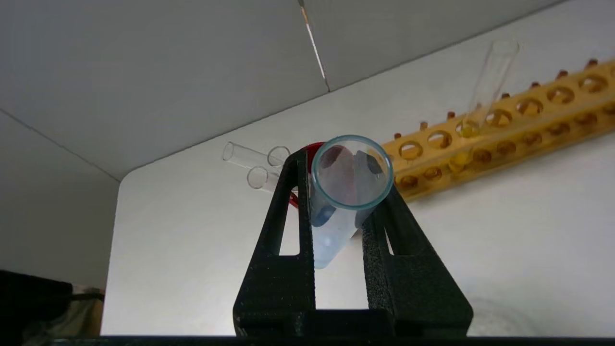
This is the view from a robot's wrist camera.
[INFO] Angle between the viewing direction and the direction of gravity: 34 degrees
